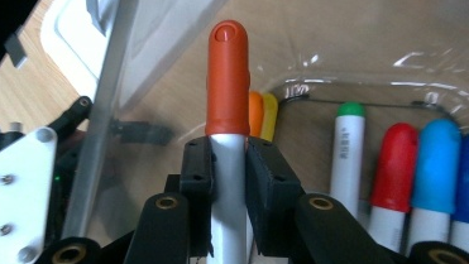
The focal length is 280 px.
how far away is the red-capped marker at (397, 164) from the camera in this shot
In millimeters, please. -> The depth is 144 millimeters.
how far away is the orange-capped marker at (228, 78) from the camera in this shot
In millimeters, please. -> The depth is 112 millimeters.
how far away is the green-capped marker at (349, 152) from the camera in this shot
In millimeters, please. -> The depth is 156 millimeters.
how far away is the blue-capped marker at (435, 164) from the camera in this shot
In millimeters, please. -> The depth is 137 millimeters.
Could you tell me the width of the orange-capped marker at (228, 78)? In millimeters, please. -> It's about 18 millimeters across.
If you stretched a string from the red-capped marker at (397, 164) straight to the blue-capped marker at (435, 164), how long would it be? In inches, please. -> Roughly 0.6 inches.
